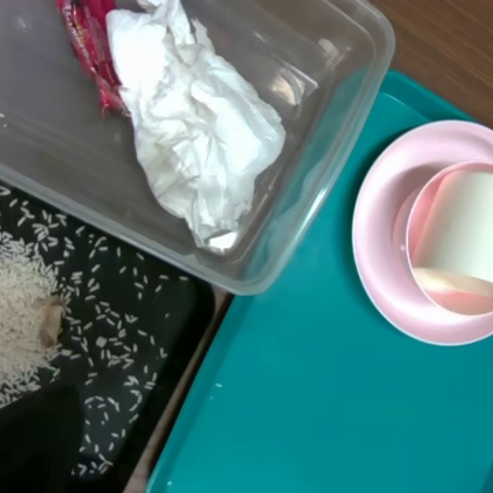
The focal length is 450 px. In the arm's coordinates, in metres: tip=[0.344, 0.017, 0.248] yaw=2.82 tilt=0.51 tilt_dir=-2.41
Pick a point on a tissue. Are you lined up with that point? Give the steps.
Tissue: pixel (208, 129)
Going straight down, the gripper lands at: (206, 285)
Error right in the picture ≈ -0.002 m
Error up in the picture ≈ 0.108 m
Picture right, in the arm's axes = (cos(yaw), sin(yaw)) = (cos(2.82), sin(2.82)) = (-0.949, 0.316)
Picture up, in the arm's axes = (-sin(yaw), cos(yaw)) = (-0.316, -0.949)
Move = error right · picture right + error up · picture up = -0.002 · (-0.949, 0.316) + 0.108 · (-0.316, -0.949) = (-0.032, -0.103) m
Target = tip + move = (0.344, 0.017) + (-0.032, -0.103) = (0.312, -0.086) m
Distance to move = √((-0.032)² + (-0.103)²) = 0.108 m
Lined up (within 0.02 m)? 0.108 ≥ 0.02, so no
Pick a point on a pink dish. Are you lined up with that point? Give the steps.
Pink dish: pixel (443, 144)
Going straight down, the gripper lands at: (206, 285)
Error right in the picture ≈ 0.195 m
Error up in the picture ≈ 0.118 m
Picture right, in the arm's axes = (cos(yaw), sin(yaw)) = (cos(2.82), sin(2.82)) = (-0.949, 0.316)
Picture up, in the arm's axes = (-sin(yaw), cos(yaw)) = (-0.316, -0.949)
Move = error right · picture right + error up · picture up = 0.195 · (-0.949, 0.316) + 0.118 · (-0.316, -0.949) = (-0.222, -0.050) m
Target = tip + move = (0.344, 0.017) + (-0.222, -0.050) = (0.122, -0.033) m
Distance to move = √((-0.222)² + (-0.050)²) = 0.228 m
Lined up (within 0.02 m)? 0.228 ≥ 0.02, so no
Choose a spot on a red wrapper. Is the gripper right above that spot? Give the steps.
Red wrapper: pixel (84, 36)
Going straight down, the gripper lands at: (206, 285)
Error right in the picture ≈ -0.080 m
Error up in the picture ≈ 0.161 m
Picture right, in the arm's axes = (cos(yaw), sin(yaw)) = (cos(2.82), sin(2.82)) = (-0.949, 0.316)
Picture up, in the arm's axes = (-sin(yaw), cos(yaw)) = (-0.316, -0.949)
Move = error right · picture right + error up · picture up = -0.080 · (-0.949, 0.316) + 0.161 · (-0.316, -0.949) = (0.025, -0.178) m
Target = tip + move = (0.344, 0.017) + (0.025, -0.178) = (0.369, -0.161) m
Distance to move = √(0.025² + (-0.178)²) = 0.180 m
Lined up (within 0.02 m)? 0.180 ≥ 0.02, so no
